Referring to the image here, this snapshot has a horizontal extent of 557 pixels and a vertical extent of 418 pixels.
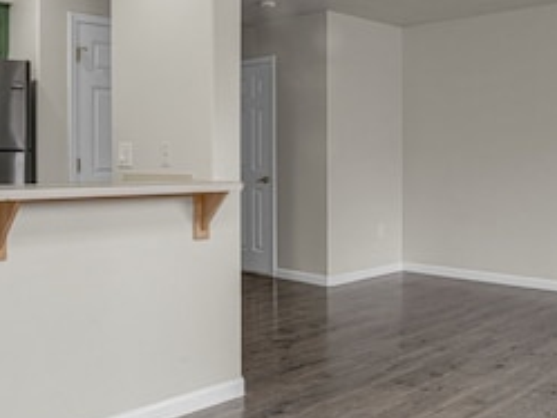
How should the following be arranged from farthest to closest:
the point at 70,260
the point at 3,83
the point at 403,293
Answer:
the point at 403,293 → the point at 3,83 → the point at 70,260

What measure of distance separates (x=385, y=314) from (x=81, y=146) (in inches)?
93.9

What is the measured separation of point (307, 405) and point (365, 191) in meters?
3.39

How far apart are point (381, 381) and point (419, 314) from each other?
1528mm

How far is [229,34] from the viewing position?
3.28 m

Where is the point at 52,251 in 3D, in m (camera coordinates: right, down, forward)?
(-0.87, 0.16, 2.85)

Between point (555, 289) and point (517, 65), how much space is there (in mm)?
1908

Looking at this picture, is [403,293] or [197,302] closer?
[197,302]

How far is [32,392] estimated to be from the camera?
281 centimetres

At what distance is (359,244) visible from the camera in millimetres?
6421

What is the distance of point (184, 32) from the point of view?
3342 millimetres

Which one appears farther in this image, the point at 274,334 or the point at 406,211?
the point at 406,211

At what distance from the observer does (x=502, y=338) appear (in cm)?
436

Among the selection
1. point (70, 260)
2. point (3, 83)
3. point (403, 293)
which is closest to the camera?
point (70, 260)

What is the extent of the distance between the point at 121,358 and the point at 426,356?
5.88 ft

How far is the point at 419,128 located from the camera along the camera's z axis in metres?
6.59

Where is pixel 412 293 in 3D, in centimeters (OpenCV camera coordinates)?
(111, 69, 576)

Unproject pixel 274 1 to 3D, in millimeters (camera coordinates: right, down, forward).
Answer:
(-27, -1692, 5651)

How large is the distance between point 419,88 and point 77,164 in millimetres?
3376

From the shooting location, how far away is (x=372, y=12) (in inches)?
236

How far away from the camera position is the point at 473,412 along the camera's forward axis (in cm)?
317

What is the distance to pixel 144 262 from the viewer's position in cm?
313

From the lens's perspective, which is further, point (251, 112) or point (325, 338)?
point (251, 112)
